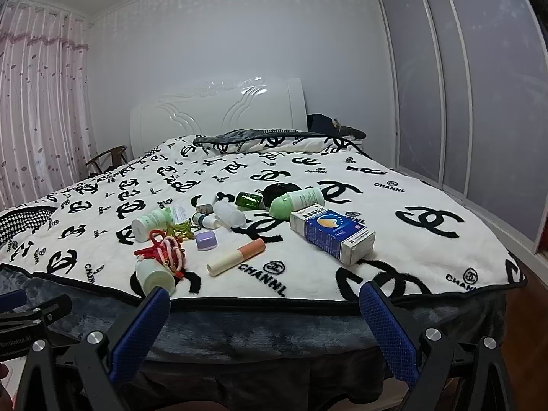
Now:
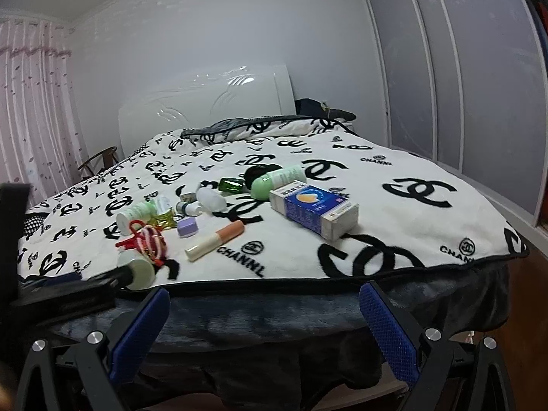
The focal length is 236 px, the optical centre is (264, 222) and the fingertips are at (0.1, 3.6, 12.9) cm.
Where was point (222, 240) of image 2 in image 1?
[244, 257]
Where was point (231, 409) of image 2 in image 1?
out of view
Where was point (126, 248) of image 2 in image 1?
[144, 257]
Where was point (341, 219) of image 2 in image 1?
[359, 246]
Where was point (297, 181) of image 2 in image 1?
[317, 205]
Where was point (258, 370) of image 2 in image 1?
[267, 382]
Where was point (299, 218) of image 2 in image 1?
[319, 242]
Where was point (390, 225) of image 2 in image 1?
[402, 253]
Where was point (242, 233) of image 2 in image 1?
[262, 252]
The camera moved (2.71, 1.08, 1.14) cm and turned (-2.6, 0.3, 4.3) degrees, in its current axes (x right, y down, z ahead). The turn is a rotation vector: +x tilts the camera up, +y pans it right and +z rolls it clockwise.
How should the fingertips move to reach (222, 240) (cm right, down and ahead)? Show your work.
In image 1: (244, 257)
Lens distortion: small
Corrected for the turn = (244, 257) rotated by (2.6, -0.3, -4.3) degrees = (245, 248)
Disparity in x = 245 - 222 = 23 px
Pixels from centre = 245 - 264 = -19 px
Depth = (focal length * move right - pixels from centre * move ahead) / disparity = (236 * 2.71 - (-19) * 1.14) / 23 = (639.56 - (-21.66)) / 23 = 661.22 / 23 = 28.7 cm
Right of the camera = (x - centre x) * depth / focal length = (222 - 264) * 28.7 / 236 = -5.1 cm
Down from the camera = (y - centre y) * depth / focal length = (240 - 222) * 28.7 / 236 = 2.2 cm
From the fingertips = (right, down, depth) - fingertips = (-5.1, 2.2, 28.7) - (0.1, 3.6, 12.9) = (-5.2, -1.4, 15.8) cm
Between the fingers? no
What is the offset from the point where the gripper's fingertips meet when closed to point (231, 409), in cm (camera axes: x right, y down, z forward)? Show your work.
In image 1: out of view, so can't triangulate
Depth by eye: about 24.2 cm
Right of the camera: about -4.5 cm
Down from the camera: about 25.3 cm
From the fingertips = (right, down, depth) - fingertips = (-4.5, 25.3, 24.2) - (0.1, 3.6, 12.9) = (-4.6, 21.7, 11.3) cm
Between the fingers? no
